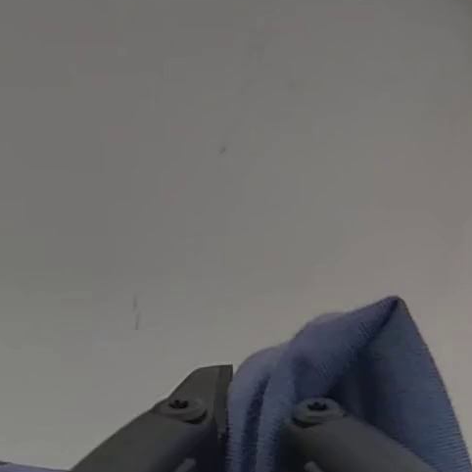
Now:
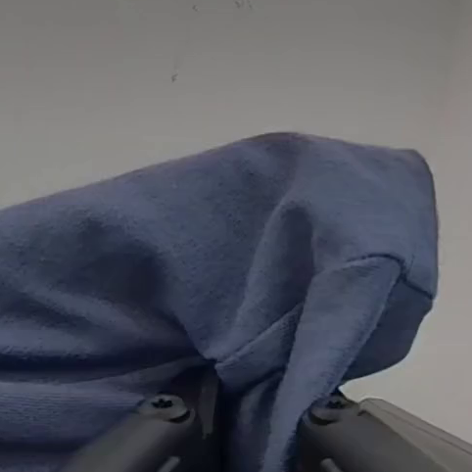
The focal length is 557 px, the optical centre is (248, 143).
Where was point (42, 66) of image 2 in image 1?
[97, 124]
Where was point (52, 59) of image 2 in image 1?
[107, 118]
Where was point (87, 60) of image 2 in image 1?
[141, 123]
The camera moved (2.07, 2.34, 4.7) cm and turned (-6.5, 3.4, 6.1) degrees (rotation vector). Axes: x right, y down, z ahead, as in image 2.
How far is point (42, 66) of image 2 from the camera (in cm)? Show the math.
In image 1: (97, 124)
Lens distortion: too large to triangulate
Depth ≈ 104.6 cm
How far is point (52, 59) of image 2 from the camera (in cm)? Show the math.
In image 1: (107, 118)
Lens distortion: too large to triangulate
Depth ≈ 105.3 cm
